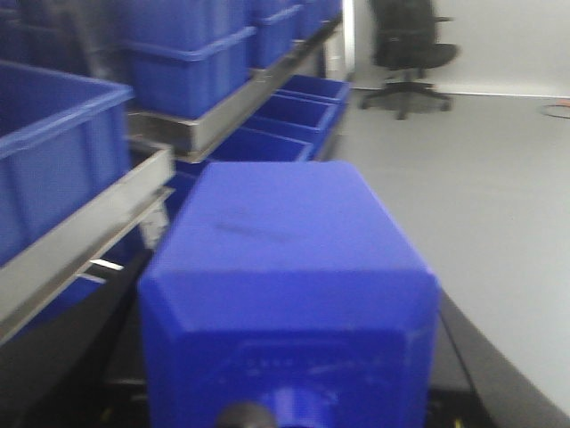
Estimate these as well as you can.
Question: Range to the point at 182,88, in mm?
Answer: 985 millimeters, roughly.

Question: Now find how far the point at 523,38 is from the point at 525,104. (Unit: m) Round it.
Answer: ~0.46 meters

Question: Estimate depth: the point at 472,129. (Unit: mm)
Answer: Somewhere near 2786 millimeters.

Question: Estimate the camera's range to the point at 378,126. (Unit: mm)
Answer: The point at 378,126 sits about 2942 millimeters away.

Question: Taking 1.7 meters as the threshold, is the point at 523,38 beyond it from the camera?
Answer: Yes

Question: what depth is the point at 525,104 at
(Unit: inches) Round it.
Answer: Looks like 123 inches.

